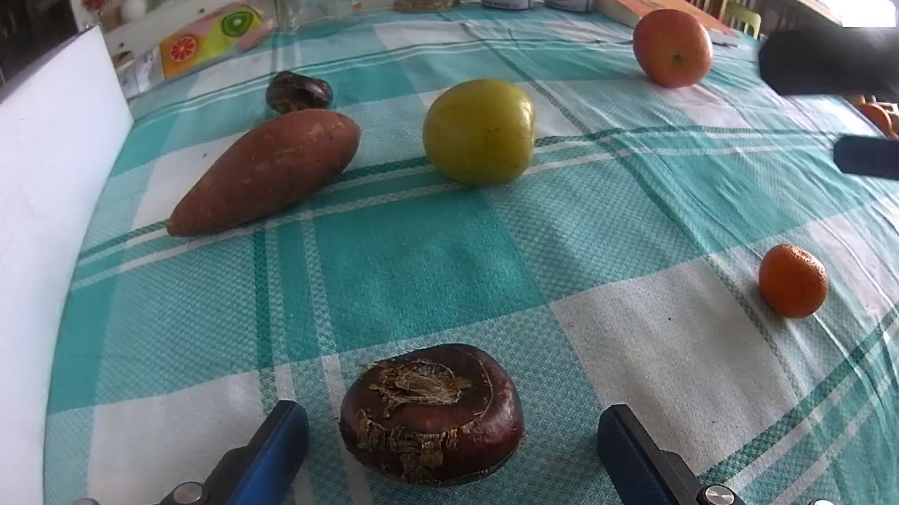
With only the camera's flash lighting them and equally reflective surfaces, which should I tell someone will look dimmer, the sweet potato or the dark brown round fruit located at (438, 414)? Answer in JSON.
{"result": "the sweet potato"}
At a constant speed, which of the dark brown round fruit located at (438, 414) or the sweet potato would the camera reach later if heading straight for it? Answer in JSON.
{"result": "the sweet potato"}
To reach the sweet potato starting at the dark brown round fruit located at (438, 414), which would be the wrong way to move in the image, right or left? Answer in JSON.
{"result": "right"}
Is the pixel column number of the sweet potato lower than that of the image's centre column? Answer in JSON.
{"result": "yes"}
If the dark brown round fruit located at (438, 414) were pushed straight away from the little orange located at (794, 284), which way would it move from the camera's view, right or left? Answer in JSON.
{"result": "left"}
